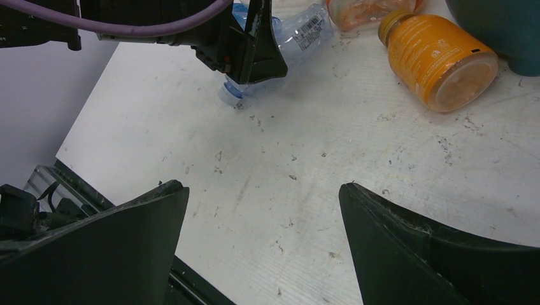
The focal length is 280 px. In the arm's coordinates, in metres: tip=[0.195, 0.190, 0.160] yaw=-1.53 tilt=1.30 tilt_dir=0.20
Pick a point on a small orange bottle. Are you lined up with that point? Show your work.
Small orange bottle: at (445, 65)
Spot straight below the gripper: (342, 222)
Error right in the image ~ 0.113 m
Error up in the image ~ 0.110 m
Image right, in the arm's axes = (cos(yaw), sin(yaw)) = (cos(-1.53), sin(-1.53)) = (0.041, -0.999)
Image up, in the arm's axes = (-sin(yaw), cos(yaw)) = (0.999, 0.041)
Move = error right * image right + error up * image up = 0.113 * (0.041, -0.999) + 0.110 * (0.999, 0.041) = (0.115, -0.108) m
New position = tip + move = (0.195, 0.190) + (0.115, -0.108) = (0.310, 0.082) m
Length of the move = sqrt(0.115**2 + (-0.108)**2) = 0.158 m
Lined up (within 0.02 m)? 0.158 >= 0.02, so no
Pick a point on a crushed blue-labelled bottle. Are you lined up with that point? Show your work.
Crushed blue-labelled bottle: at (302, 32)
Spot straight below the gripper: (342, 222)
Error right in the image ~ -0.026 m
Error up in the image ~ 0.257 m
Image right, in the arm's axes = (cos(yaw), sin(yaw)) = (cos(-1.53), sin(-1.53)) = (0.041, -0.999)
Image up, in the arm's axes = (-sin(yaw), cos(yaw)) = (0.999, 0.041)
Move = error right * image right + error up * image up = -0.026 * (0.041, -0.999) + 0.257 * (0.999, 0.041) = (0.256, 0.037) m
New position = tip + move = (0.195, 0.190) + (0.256, 0.037) = (0.451, 0.227) m
Length of the move = sqrt(0.256**2 + 0.037**2) = 0.259 m
Lined up (within 0.02 m)? 0.259 >= 0.02, so no
